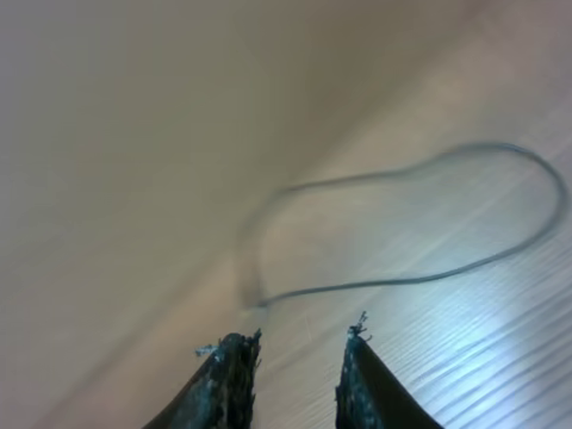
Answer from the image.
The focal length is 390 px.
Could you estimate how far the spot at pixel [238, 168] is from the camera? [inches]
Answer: I'd say 16.7 inches.
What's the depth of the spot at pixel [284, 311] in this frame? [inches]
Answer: 18.2 inches or so.
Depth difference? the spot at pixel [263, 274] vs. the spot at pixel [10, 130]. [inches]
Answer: That's about 8.3 inches.
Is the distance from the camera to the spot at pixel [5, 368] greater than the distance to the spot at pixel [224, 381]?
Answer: Yep.
